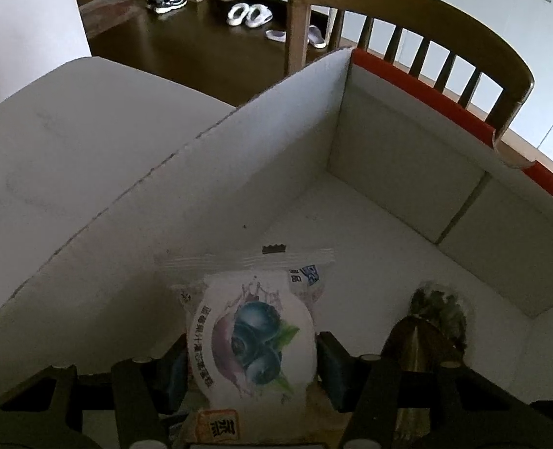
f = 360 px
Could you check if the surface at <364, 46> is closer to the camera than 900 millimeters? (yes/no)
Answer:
Yes
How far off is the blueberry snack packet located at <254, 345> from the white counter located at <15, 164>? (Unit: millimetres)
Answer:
roughly 286 millimeters
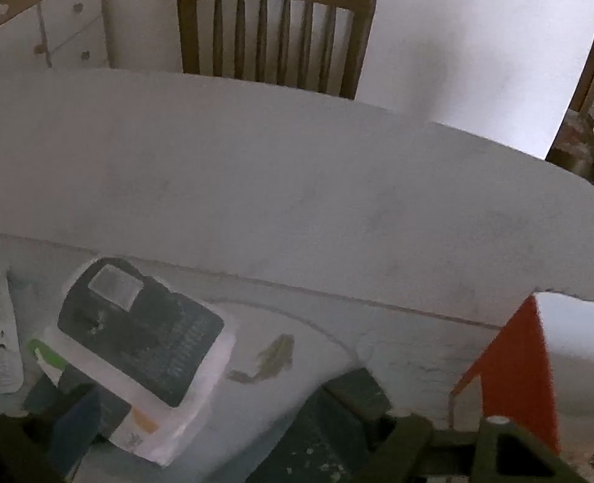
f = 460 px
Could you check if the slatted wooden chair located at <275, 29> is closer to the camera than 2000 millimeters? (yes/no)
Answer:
Yes
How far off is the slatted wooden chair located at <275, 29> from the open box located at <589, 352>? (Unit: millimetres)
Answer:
roughly 1003 millimeters
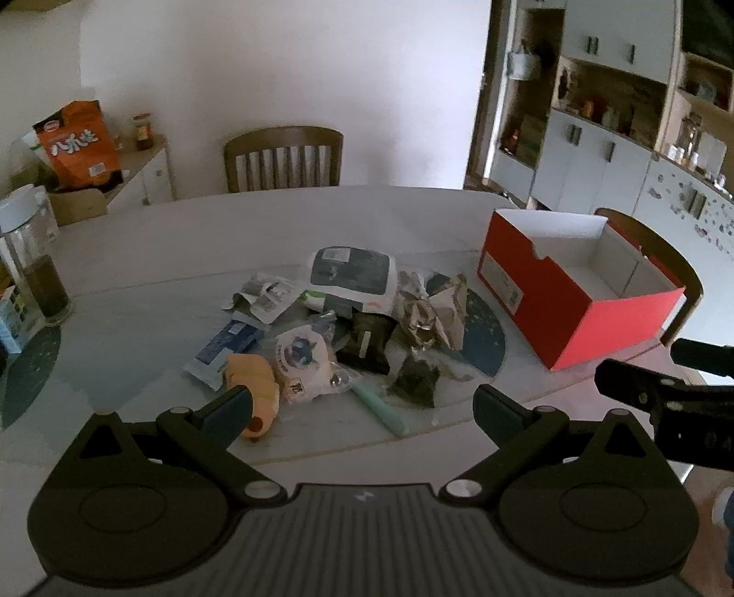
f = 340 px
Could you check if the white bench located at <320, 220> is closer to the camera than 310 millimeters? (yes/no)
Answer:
No
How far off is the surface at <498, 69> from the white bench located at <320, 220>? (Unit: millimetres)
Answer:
roughly 2919 millimeters
